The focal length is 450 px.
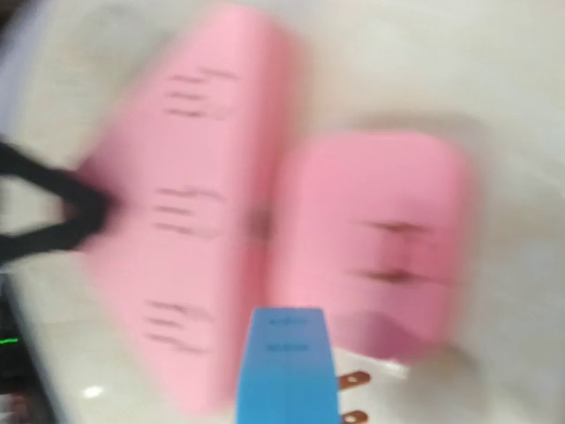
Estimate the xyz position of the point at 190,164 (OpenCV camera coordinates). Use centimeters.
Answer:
(-3.1, -1.7, 15.5)

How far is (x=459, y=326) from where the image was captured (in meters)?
0.122

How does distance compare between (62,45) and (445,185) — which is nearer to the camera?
(445,185)

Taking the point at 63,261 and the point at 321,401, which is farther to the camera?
the point at 63,261

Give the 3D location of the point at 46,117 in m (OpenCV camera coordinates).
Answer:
(-0.211, -0.087, 0.378)

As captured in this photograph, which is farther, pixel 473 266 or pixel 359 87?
pixel 359 87

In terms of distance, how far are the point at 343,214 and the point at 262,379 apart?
0.228 ft

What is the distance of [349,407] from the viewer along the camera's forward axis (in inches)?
5.79

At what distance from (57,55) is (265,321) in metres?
0.376

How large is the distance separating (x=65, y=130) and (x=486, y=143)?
32.1 cm

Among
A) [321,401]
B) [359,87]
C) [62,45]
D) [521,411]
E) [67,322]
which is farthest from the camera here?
[62,45]

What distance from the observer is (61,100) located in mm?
353

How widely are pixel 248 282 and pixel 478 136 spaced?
0.087 meters

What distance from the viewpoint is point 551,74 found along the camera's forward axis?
10.7 cm

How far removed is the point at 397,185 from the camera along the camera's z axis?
0.396ft

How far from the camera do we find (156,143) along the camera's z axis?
0.544ft

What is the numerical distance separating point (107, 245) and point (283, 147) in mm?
86

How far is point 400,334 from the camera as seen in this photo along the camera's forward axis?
0.389 ft

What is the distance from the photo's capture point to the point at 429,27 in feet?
0.434

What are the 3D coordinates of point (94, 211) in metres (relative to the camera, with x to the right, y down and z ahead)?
(-0.069, 0.000, 0.161)

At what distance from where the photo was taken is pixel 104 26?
302 millimetres

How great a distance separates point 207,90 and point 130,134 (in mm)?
44

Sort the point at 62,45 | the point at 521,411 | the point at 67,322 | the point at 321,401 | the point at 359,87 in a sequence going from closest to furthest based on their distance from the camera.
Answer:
the point at 321,401
the point at 521,411
the point at 359,87
the point at 67,322
the point at 62,45
